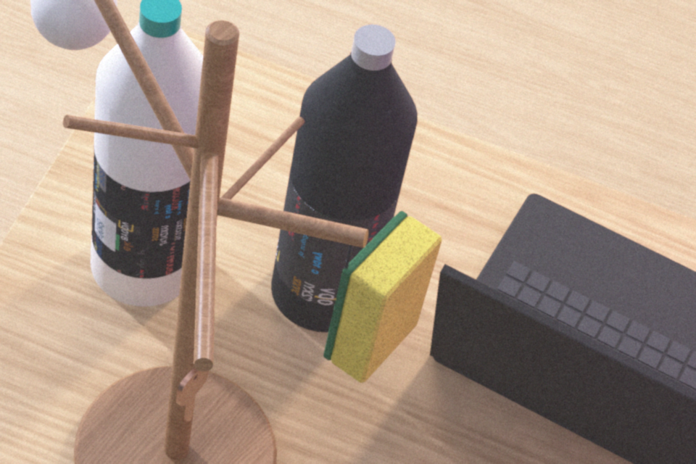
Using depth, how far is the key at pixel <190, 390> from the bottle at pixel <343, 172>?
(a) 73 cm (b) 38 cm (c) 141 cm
b

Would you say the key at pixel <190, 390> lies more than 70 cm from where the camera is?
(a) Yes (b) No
a

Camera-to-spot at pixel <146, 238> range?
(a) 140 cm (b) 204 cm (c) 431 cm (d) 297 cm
a

